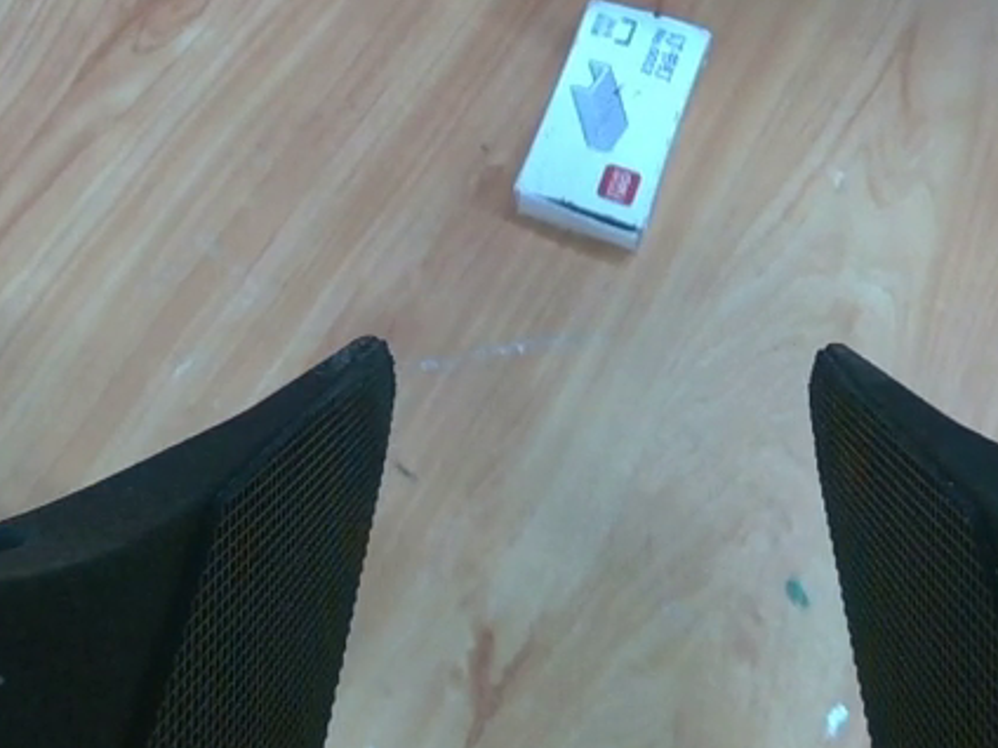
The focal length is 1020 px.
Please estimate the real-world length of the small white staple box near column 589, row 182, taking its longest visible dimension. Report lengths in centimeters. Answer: I'd guess 5.8 cm.
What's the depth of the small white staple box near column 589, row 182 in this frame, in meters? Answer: I'd estimate 0.230 m.
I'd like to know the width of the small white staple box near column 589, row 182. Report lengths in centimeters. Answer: Something like 3.0 cm.
